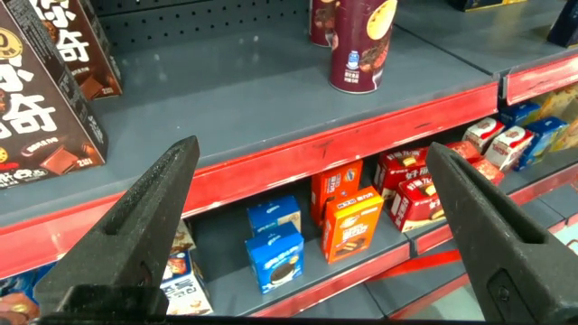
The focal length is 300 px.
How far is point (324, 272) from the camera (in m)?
0.627
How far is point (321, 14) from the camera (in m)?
0.428
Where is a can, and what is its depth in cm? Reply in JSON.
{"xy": [364, 16], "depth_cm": 30.1}
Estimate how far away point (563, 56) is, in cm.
43.6
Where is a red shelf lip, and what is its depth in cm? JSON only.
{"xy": [533, 81], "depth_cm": 42.5}
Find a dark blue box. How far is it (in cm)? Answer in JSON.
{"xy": [275, 247], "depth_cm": 53.1}
